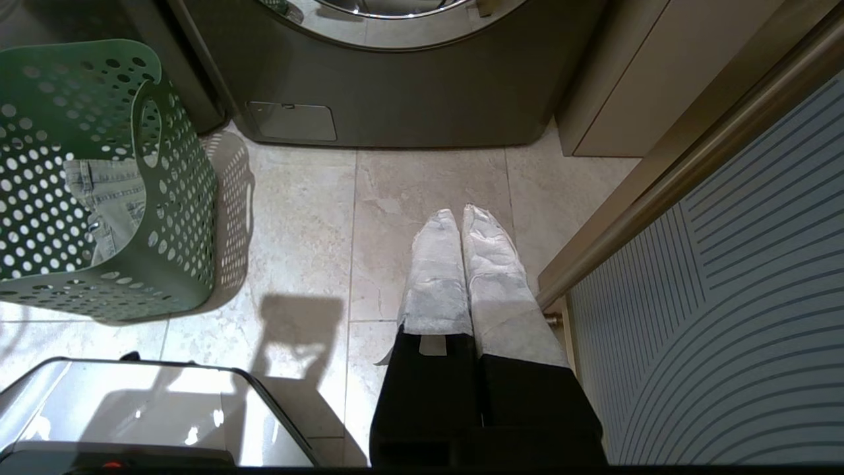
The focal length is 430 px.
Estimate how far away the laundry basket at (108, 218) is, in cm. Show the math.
Physical size ≈ 44.4 cm
Edges: (108, 40), (108, 319)
Size in the image = 319 − 40 = 279 px
Depth = focal length × physical size / size in the image = 430 × 44.4 / 279 = 68.4 cm
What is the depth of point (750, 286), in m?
0.340
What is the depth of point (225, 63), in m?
0.725
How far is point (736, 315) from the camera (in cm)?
35.3
